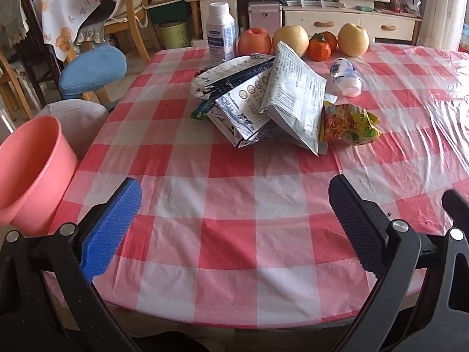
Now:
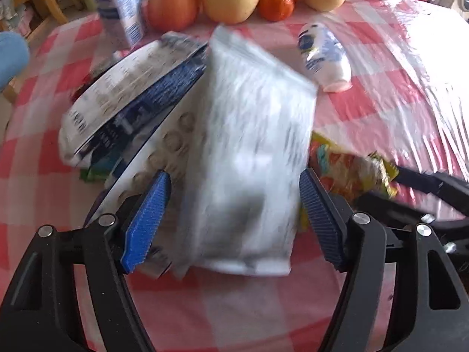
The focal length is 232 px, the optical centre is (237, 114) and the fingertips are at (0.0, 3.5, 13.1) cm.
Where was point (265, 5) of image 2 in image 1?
[311, 49]
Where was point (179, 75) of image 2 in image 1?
[261, 68]
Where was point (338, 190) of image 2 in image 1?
[339, 120]
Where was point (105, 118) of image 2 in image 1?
[221, 78]
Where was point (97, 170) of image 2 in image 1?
[204, 111]
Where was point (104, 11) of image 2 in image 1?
[214, 39]
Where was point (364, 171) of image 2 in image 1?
[353, 110]
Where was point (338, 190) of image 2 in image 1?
[338, 120]
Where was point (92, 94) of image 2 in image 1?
[212, 71]
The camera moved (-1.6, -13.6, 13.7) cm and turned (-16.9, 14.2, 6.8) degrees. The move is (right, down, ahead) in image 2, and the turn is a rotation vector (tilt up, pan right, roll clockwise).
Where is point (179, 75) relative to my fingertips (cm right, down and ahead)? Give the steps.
Match in image 1: (261, 68)
Lens distortion: small
Corrected for the turn = (261, 68) rotated by (16.9, -14.2, -6.8) degrees = (191, -10)
Shift in y = -10 − 75 = -85 px
Pixels from centre = -10 − 114 = -124 px
Depth = (focal length × move down − pixels from centre × move ahead) ÷ shift = (232 × (-13.6) − (-124) × 13.7) ÷ (-85) = (-3155.2 − (-1698.8)) ÷ (-85) = -1456.4 ÷ (-85) = 17.1 cm
Right of the camera = (x − centre x) × depth ÷ focal length = (179 − 237) × 17.1 ÷ 232 = -4.3 cm
Down from the camera = (y − centre y) × depth ÷ focal length = (75 − 114) × 17.1 ÷ 232 = -2.9 cm
Offset = (right, down, depth) − fingertips = (-4.3, -2.9, 17.1) − (0.0, 3.5, 13.1) = (-4.3, -6.4, 4.0) cm
Is that point where the fingertips would close? no
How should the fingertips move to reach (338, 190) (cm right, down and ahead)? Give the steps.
Match in image 1: (339, 120)
Lens distortion: large, but it mostly cancels out here
Corrected for the turn = (339, 120) rotated by (16.9, -14.2, -6.8) degrees = (274, 43)
Shift in y = 43 − 190 = -147 px
Pixels from centre = 43 − 114 = -71 px
Depth = (focal length × move down − pixels from centre × move ahead) ÷ shift = (232 × (-13.6) − (-71) × 13.7) ÷ (-147) = (-3155.2 − (-972.7)) ÷ (-147) = -2182.5 ÷ (-147) = 14.8 cm
Right of the camera ≈ 7.3 cm
Down from the camera ≈ 5.5 cm
Offset = (right, down, depth) − fingertips = (7.3, 5.5, 14.8) − (0.0, 3.5, 13.1) = (7.3, 2.0, 1.7) cm
Is that point where the fingertips would close? no
